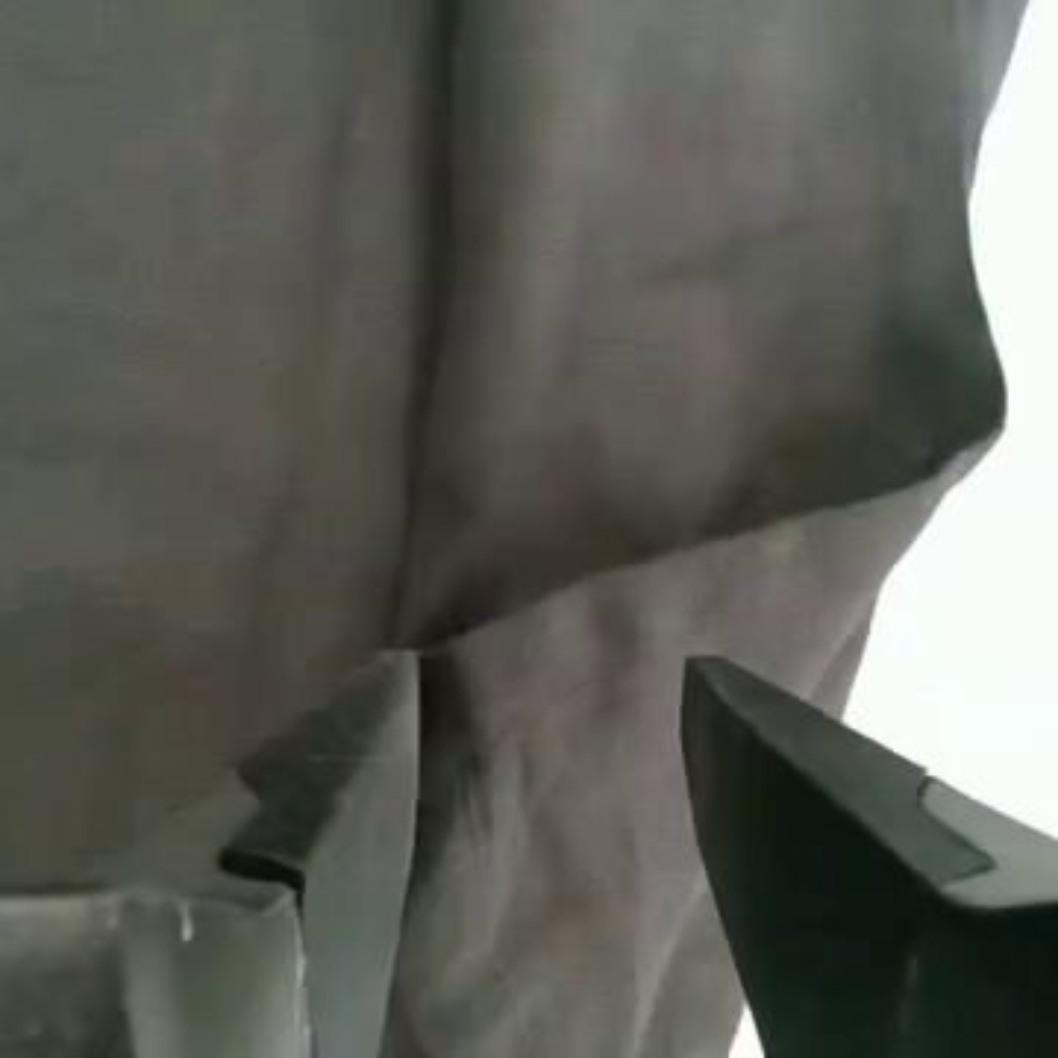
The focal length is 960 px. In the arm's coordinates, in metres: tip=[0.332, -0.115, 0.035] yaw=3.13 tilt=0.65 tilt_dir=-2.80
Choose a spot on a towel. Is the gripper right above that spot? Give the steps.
Towel: at (477, 621)
Spot straight below the gripper: (479, 668)
Offset right in the image ≈ 0.001 m
Offset up in the image ≈ 0.005 m
Image right, in the arm's axes = (cos(yaw), sin(yaw)) = (cos(3.13), sin(3.13)) = (-1.000, 0.012)
Image up, in the arm's axes = (-sin(yaw), cos(yaw)) = (-0.012, -1.000)
Move = offset right × image right + offset up × image up = 0.001 × (-1.000, 0.012) + 0.005 × (-0.012, -1.000) = (-0.001, -0.005) m
Goal = tip + move = (0.332, -0.115) + (-0.001, -0.005) = (0.331, -0.120) m
Length of the move = √((-0.001)² + (-0.005)²) = 0.005 m
Lined up (within 0.02 m)? 0.005 < 0.02, so yes
